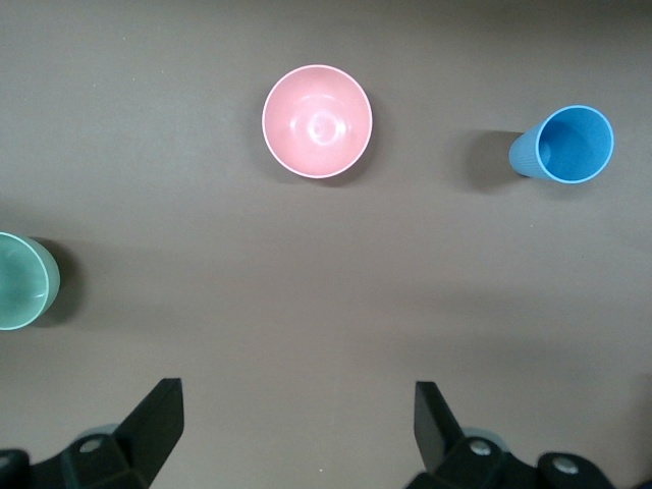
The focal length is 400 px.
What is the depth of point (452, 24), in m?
0.512
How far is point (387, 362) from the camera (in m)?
0.573
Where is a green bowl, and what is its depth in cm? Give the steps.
Location: (19, 282)
Edge pixels: (30, 238), (30, 323)
Size in the image = 323 - 238 = 85 px
Actual size: about 11.7 cm
Depth = focal length * actual size / size in the image = 400 * 11.7 / 85 = 55.1 cm
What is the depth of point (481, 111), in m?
0.524
